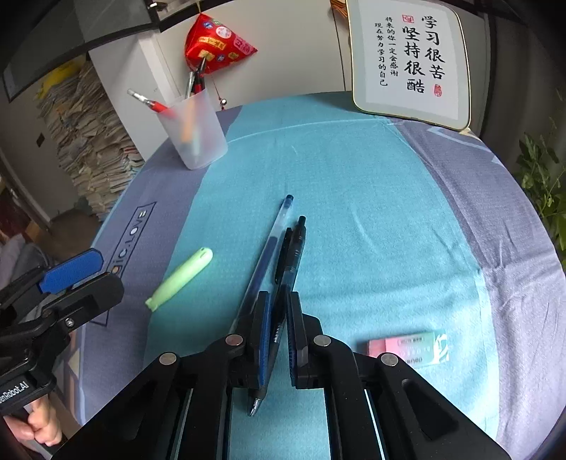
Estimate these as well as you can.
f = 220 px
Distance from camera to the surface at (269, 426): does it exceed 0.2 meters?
no

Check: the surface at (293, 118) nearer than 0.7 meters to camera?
yes

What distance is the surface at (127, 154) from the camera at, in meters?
0.79 meters

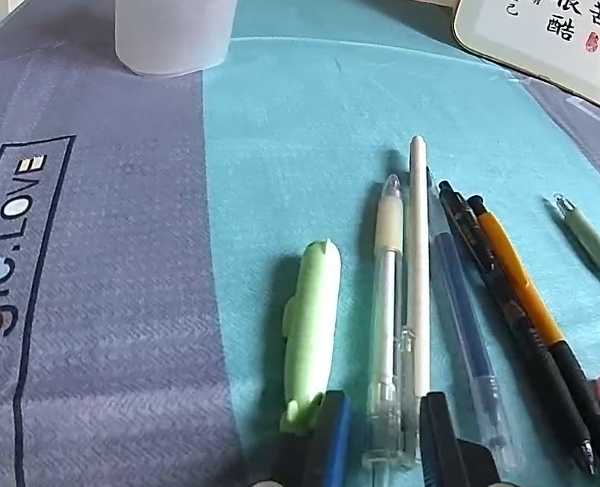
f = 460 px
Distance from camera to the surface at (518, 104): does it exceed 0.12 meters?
yes

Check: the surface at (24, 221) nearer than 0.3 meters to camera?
yes

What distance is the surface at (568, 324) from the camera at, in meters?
0.16 meters

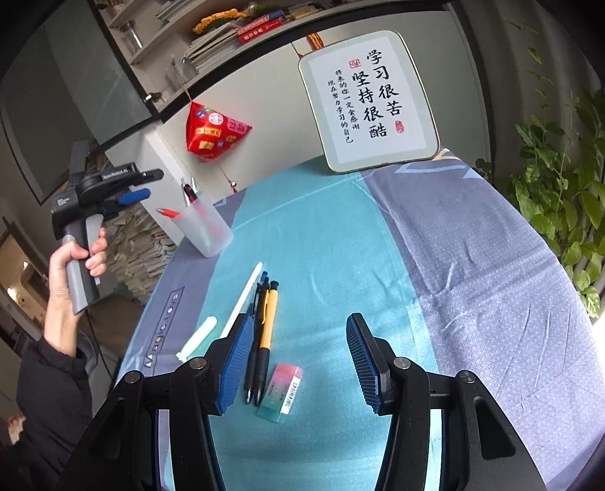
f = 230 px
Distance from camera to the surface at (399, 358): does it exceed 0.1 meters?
no

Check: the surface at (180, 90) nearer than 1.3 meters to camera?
yes

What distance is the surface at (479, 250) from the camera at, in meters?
0.16 meters

